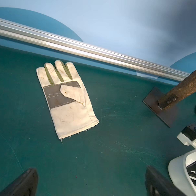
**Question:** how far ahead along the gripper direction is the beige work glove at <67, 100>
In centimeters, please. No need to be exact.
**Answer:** About 24 cm.

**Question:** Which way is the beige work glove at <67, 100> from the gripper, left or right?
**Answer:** I'm going with left.

